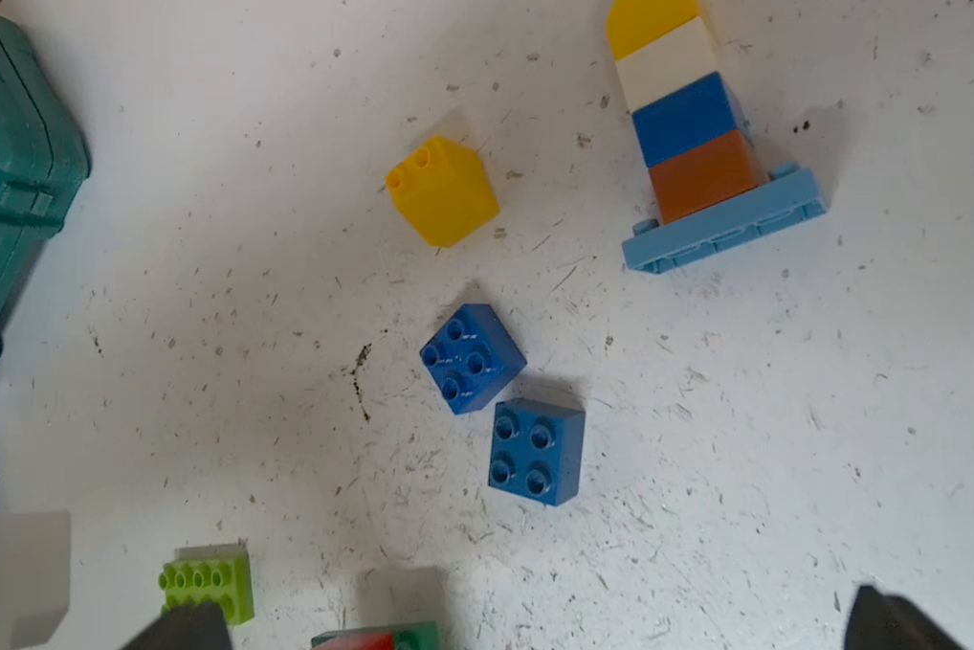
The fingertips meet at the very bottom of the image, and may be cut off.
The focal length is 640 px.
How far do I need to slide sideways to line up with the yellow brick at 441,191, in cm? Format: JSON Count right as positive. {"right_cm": -3.7}
